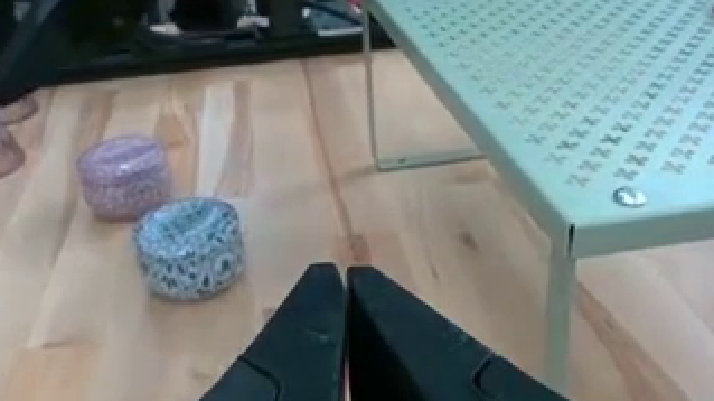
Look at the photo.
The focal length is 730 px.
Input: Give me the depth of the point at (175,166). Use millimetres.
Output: I'd estimate 548 mm.
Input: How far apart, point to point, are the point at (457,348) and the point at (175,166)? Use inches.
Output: Estimated: 19.5 in.
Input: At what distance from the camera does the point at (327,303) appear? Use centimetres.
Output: Roughly 9.0 cm.
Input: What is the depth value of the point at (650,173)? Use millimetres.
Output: Depth: 236 mm.
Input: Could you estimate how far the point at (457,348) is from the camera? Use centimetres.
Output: 7.9 cm from the camera.
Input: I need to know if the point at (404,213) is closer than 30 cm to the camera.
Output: No.
